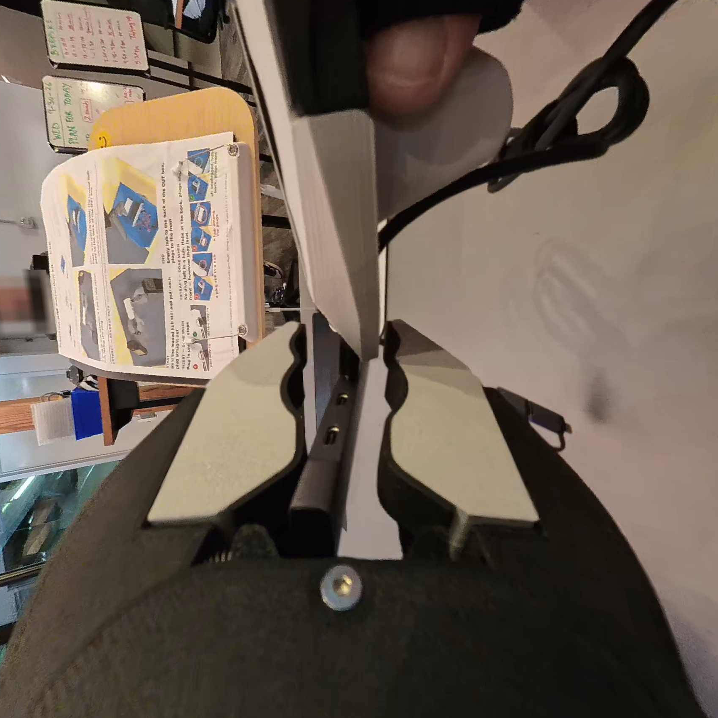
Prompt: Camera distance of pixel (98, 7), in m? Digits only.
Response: 1.195

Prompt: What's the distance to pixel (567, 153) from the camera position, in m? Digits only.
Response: 0.096

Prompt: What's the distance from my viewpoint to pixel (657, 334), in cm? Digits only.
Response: 20.9

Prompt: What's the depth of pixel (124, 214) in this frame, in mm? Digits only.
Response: 405

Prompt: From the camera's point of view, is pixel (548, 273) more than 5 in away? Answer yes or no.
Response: Yes

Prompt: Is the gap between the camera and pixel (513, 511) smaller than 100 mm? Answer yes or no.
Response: Yes

